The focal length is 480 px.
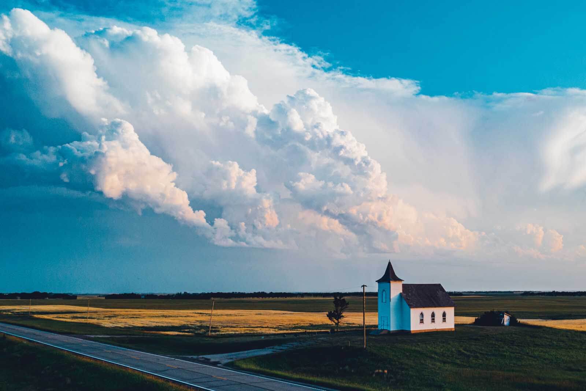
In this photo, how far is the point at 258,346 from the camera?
2227 inches

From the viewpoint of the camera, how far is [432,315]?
6856 centimetres

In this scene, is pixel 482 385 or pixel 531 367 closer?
pixel 482 385

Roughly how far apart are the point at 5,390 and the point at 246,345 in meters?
27.2

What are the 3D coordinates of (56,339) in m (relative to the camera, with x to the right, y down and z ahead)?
(-28.79, 17.44, 58.53)

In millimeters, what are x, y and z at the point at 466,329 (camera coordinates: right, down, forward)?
(26210, 20177, 72750)

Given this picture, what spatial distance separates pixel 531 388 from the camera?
136 ft

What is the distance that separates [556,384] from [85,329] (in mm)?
63428

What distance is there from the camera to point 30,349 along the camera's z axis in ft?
158

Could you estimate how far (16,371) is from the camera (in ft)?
141

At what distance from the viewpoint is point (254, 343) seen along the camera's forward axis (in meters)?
58.4

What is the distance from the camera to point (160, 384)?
107 ft

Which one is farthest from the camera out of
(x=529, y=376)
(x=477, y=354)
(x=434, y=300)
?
(x=434, y=300)

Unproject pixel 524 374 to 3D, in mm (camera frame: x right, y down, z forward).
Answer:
(22755, 17538, 47281)

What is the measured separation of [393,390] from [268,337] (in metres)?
30.7

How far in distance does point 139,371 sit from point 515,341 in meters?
50.0

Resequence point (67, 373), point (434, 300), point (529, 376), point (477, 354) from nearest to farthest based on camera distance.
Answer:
point (67, 373), point (529, 376), point (477, 354), point (434, 300)

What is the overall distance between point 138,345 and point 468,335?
142 ft

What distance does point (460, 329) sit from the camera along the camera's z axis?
71625 mm

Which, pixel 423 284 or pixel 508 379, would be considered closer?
pixel 508 379

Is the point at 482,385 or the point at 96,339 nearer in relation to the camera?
the point at 482,385

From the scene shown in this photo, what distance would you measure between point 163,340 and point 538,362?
44998 millimetres

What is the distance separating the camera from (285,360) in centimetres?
4831
